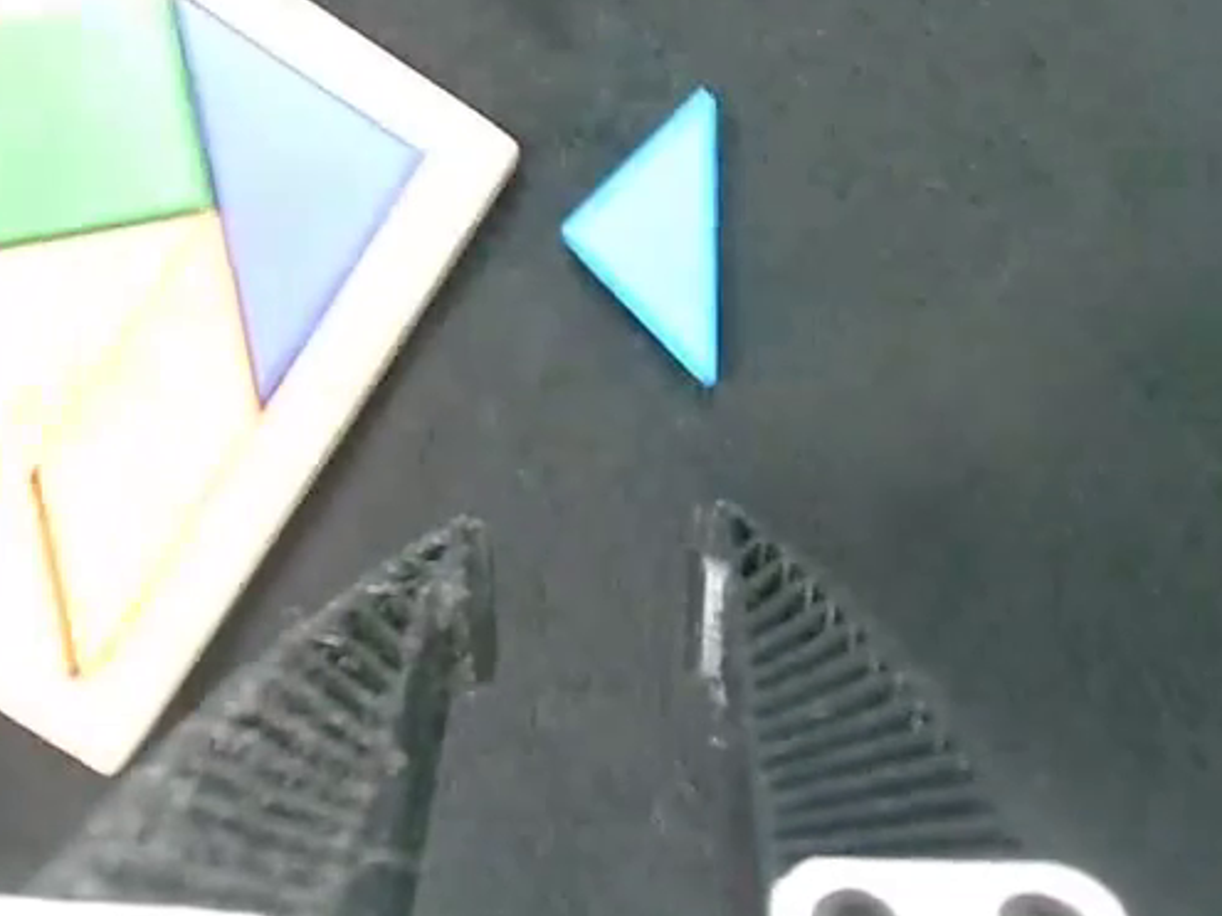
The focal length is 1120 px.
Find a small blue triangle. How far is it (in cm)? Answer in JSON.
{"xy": [657, 238], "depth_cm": 18.6}
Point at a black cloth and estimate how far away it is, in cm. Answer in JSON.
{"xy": [1040, 203], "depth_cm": 19.9}
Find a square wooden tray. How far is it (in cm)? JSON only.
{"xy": [453, 179], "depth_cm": 18.5}
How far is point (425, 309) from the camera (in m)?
0.19
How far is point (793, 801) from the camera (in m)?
0.09
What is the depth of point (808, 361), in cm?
19.5
